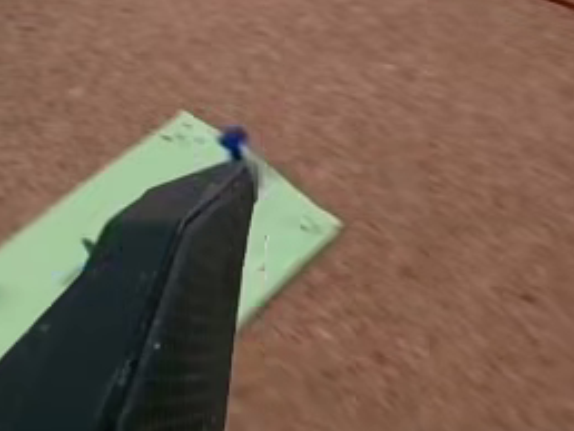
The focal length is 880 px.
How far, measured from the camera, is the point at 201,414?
0.08 metres

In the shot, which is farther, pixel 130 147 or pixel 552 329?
pixel 130 147

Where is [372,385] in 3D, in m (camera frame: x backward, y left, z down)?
(-0.172, -0.017, 0.032)

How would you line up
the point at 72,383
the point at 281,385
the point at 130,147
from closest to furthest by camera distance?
the point at 72,383, the point at 281,385, the point at 130,147

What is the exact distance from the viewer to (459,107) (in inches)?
8.42

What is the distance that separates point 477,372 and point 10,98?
13.1cm

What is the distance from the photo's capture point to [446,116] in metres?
0.21

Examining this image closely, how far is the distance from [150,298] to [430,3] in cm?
18.4

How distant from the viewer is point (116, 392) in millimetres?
67

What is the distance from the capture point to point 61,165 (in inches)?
8.27

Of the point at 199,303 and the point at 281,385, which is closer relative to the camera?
the point at 199,303

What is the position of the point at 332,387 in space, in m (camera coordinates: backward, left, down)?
(-0.172, -0.009, 0.032)

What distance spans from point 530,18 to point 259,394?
0.13 m

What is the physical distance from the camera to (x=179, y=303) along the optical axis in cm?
7.7

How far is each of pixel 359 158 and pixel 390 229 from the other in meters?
0.02

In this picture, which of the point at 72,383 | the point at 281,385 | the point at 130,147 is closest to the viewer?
the point at 72,383

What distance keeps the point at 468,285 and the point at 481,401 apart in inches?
1.00

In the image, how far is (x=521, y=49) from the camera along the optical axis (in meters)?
0.23

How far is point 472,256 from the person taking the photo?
18.7cm

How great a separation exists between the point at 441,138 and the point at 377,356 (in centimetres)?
5.9

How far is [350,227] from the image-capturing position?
0.19 meters

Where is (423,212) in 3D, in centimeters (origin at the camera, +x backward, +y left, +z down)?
(-19.5, -3.1, -0.1)

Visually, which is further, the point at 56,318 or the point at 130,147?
the point at 130,147
